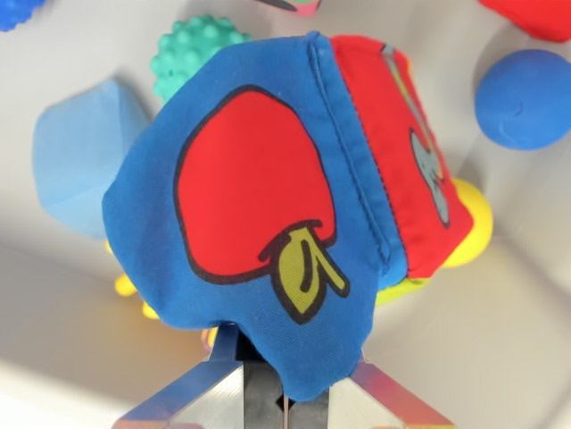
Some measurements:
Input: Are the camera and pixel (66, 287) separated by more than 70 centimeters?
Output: No
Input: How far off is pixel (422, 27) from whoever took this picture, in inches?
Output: About 11.9 inches
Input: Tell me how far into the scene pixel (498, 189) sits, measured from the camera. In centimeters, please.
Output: About 33.5 centimeters
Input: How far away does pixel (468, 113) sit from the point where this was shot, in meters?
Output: About 0.319 meters
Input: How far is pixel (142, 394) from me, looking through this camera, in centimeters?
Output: About 27.2 centimeters
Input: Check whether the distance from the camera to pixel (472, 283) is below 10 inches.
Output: No
